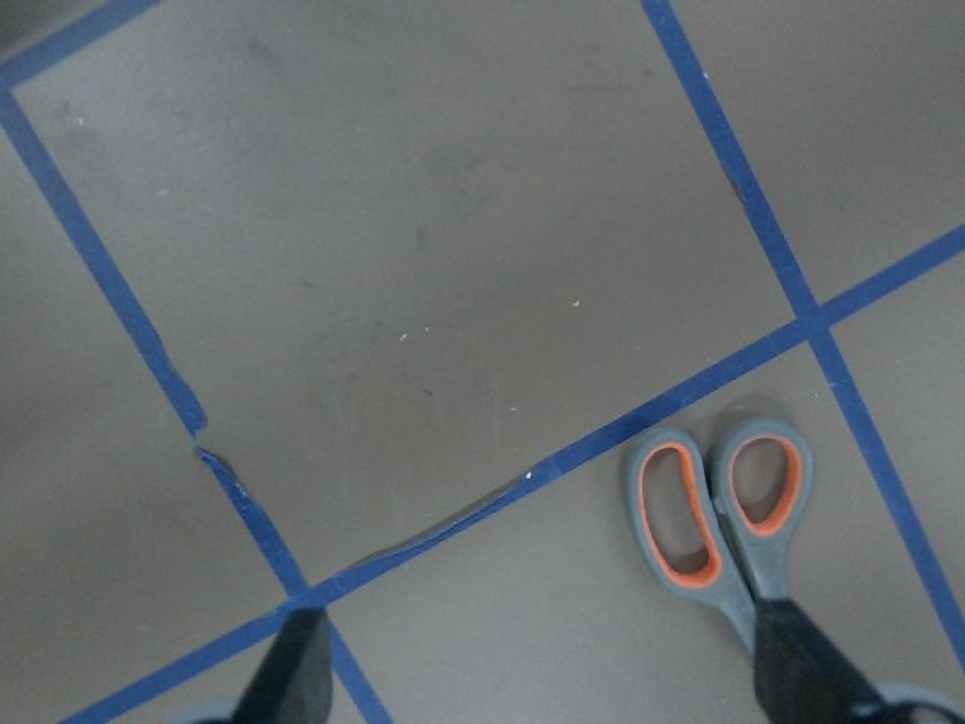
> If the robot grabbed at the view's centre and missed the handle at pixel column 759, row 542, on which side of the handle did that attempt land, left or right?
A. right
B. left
B
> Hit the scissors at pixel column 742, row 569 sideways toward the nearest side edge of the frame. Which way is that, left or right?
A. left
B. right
B
